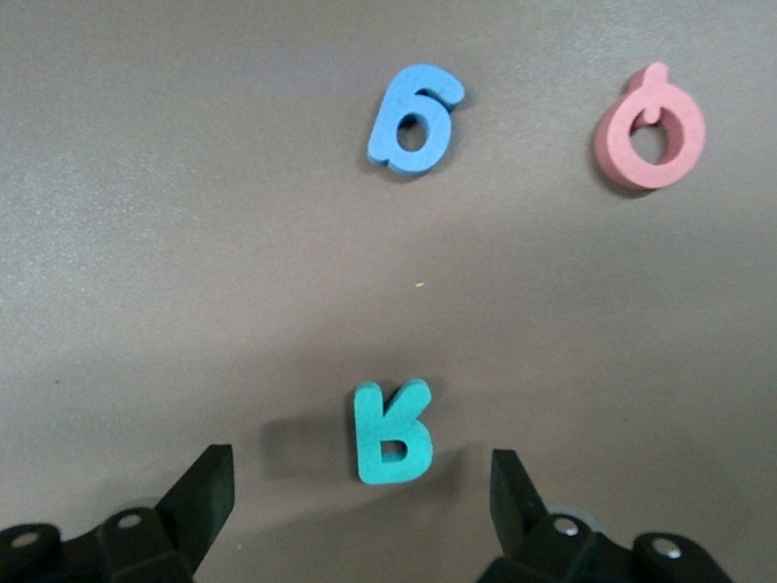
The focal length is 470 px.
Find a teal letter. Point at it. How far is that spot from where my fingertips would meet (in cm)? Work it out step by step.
Where the fingertips would meet: pixel (362, 474), depth: about 16.4 cm
Teal letter: pixel (392, 431), depth: about 15.2 cm
Ahead = object depth - fingertip depth = 15.2 - 16.4 = -1.2 cm
Right of the fingertips: about 1.1 cm
Down from the fingertips: about -1.9 cm
Total distance = sqrt(ahead^2 + right^2 + down^2) = sqrt((-1.2)^2 + 1.1^2 + (-1.9)^2) = 2.5 cm
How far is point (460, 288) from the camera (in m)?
0.155
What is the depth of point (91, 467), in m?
0.155
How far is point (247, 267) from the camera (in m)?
0.150
